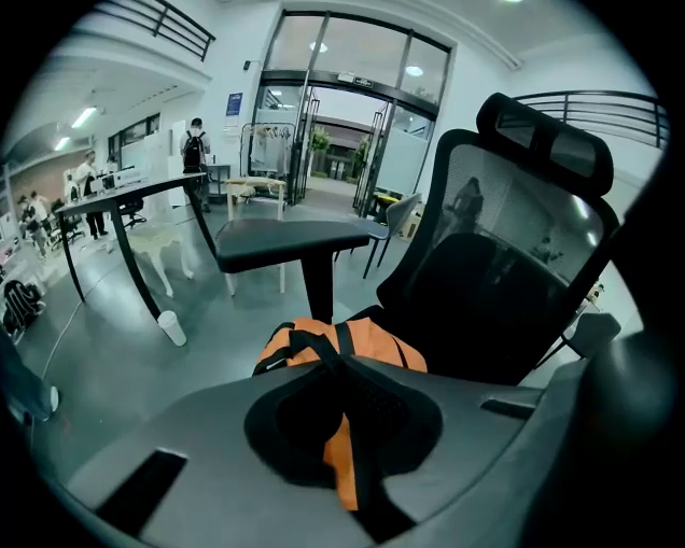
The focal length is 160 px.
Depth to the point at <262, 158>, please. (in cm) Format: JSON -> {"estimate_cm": 240.8}
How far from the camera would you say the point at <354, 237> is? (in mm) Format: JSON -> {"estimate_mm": 265}
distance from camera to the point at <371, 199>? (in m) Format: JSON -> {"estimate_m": 3.239}
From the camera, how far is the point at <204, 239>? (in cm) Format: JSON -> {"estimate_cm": 144.0}
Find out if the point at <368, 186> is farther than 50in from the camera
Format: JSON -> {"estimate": true}
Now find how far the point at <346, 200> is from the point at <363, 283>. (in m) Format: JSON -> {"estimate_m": 3.691}
